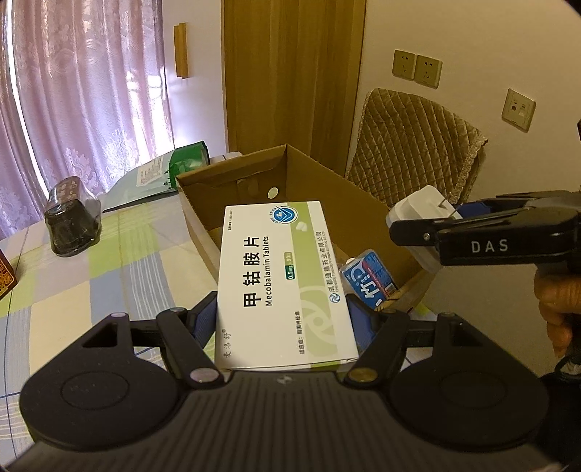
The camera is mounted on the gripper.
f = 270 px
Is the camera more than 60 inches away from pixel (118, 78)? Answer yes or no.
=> no
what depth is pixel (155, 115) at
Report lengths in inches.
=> 47.8 inches
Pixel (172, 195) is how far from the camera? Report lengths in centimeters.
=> 57.1 centimeters
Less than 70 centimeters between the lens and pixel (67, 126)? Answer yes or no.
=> no
